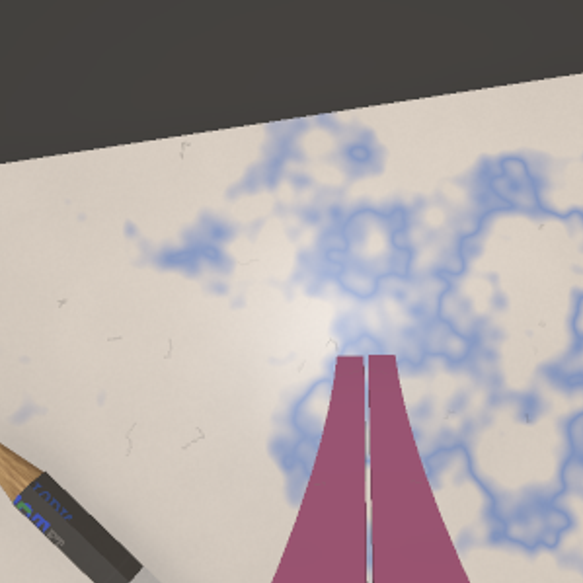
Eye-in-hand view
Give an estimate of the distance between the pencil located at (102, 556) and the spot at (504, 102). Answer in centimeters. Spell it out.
twelve centimetres
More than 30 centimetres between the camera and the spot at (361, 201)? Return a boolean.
false
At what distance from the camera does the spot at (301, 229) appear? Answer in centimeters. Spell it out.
fifteen centimetres
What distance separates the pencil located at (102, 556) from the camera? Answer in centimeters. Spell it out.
fifteen centimetres
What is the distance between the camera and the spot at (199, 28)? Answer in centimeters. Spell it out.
sixteen centimetres
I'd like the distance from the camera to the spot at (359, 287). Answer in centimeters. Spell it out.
fifteen centimetres
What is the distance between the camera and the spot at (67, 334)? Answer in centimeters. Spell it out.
sixteen centimetres
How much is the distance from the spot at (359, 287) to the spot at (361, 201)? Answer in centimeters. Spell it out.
two centimetres
